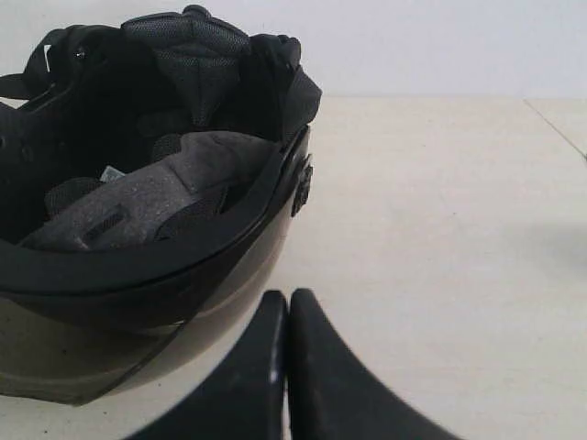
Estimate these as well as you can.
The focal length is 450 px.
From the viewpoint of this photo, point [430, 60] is 24.9 inches away.
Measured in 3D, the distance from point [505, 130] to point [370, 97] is 7.5 inches.
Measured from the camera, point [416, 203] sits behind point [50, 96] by 4.8 inches.
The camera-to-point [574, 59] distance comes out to 24.8 inches.
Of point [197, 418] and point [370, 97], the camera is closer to point [197, 418].
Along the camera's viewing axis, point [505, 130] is 22.8 inches out.
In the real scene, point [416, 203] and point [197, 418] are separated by 16.1 inches, point to point.
